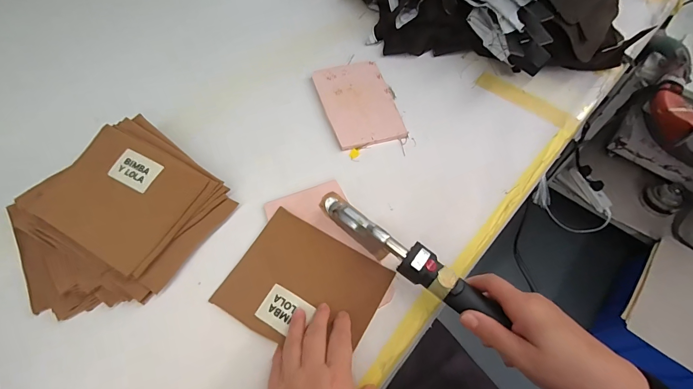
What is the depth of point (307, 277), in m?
0.384
